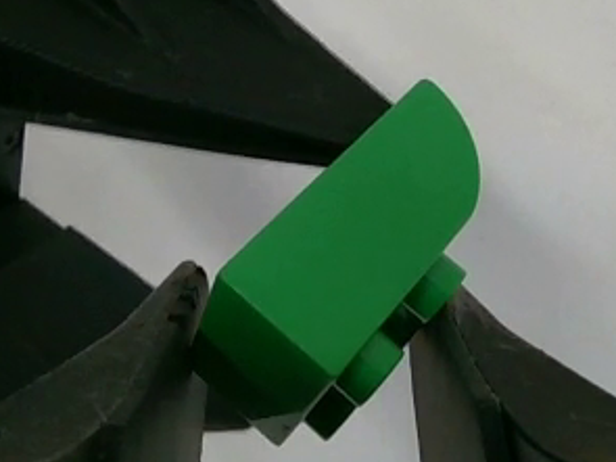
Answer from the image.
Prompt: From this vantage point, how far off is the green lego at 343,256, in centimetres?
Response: I'd estimate 10.6 centimetres.

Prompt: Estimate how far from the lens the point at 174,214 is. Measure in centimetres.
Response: Somewhere near 47.4 centimetres.

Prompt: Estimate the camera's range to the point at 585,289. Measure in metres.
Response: 0.348 metres.

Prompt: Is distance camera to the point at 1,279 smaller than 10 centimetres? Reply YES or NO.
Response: NO

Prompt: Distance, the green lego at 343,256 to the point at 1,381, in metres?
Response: Estimated: 0.087 metres.

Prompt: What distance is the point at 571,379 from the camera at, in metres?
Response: Its depth is about 0.093 metres.

